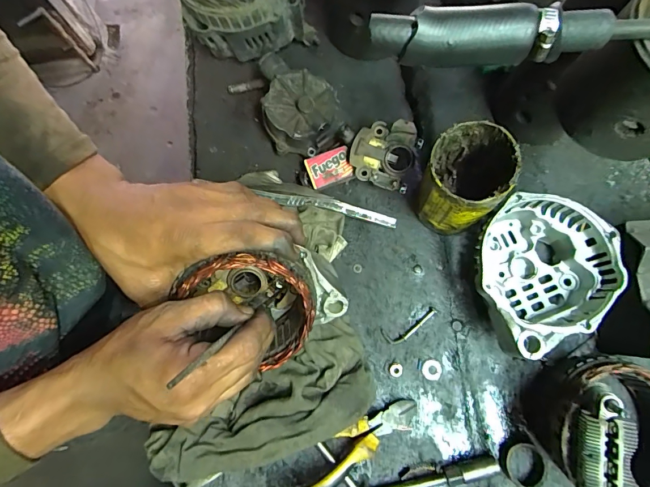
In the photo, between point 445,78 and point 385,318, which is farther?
point 445,78

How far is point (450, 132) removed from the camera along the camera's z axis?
0.333 metres

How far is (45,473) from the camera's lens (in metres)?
1.171

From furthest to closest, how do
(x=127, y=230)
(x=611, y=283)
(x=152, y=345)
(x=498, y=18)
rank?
(x=611, y=283), (x=127, y=230), (x=152, y=345), (x=498, y=18)

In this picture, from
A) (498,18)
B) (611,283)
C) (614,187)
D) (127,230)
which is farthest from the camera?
(614,187)

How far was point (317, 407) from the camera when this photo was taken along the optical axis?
1.149 feet

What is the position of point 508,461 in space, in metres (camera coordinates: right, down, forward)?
(0.175, 0.208, 0.365)

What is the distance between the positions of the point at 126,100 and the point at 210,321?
1.490 meters

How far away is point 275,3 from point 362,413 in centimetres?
43.1

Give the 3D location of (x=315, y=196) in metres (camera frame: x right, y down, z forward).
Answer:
(-0.010, -0.053, 0.433)

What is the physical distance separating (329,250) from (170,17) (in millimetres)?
1565

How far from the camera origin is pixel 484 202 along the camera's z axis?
31.7 cm

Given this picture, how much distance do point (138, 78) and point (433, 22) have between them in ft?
5.140

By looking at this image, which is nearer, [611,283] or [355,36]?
[611,283]

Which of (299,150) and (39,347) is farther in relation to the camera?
(299,150)

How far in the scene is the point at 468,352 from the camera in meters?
0.401

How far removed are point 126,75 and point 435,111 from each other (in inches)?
56.87

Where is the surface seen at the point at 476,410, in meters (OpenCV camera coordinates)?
(0.153, 0.170, 0.388)

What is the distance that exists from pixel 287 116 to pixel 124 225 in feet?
0.701

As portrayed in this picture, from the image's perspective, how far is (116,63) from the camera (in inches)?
58.99

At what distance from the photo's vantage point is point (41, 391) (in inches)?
9.80

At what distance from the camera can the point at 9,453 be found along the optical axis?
23.7 centimetres

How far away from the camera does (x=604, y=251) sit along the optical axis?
0.368m
